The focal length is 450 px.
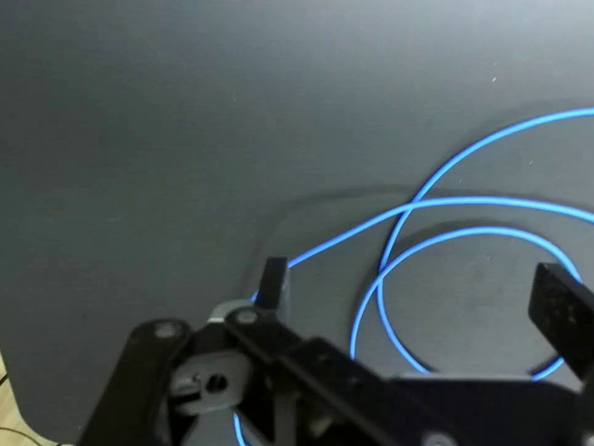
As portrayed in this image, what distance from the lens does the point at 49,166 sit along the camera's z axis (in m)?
0.499

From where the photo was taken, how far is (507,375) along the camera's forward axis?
19.44 inches

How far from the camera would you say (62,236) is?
52.6cm

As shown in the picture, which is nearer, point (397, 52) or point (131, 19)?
point (397, 52)

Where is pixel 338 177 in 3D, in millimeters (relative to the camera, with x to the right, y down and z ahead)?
(41, -45, 448)

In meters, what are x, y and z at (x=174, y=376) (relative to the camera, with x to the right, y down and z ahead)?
(-0.025, 0.032, 0.097)

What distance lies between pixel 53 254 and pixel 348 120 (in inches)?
14.49

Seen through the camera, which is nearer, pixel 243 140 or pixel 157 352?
pixel 157 352

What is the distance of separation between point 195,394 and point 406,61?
0.363 m

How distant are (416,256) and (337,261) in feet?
0.270

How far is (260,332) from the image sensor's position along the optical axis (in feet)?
0.359

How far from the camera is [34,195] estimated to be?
514 millimetres

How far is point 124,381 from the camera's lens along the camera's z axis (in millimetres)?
93

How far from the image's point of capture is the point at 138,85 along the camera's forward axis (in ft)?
1.481

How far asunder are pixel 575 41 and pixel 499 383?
15.26 inches

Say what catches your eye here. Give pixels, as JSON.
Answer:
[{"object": "cable", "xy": [483, 231]}]

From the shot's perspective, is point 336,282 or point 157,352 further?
point 336,282

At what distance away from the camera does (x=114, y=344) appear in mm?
571
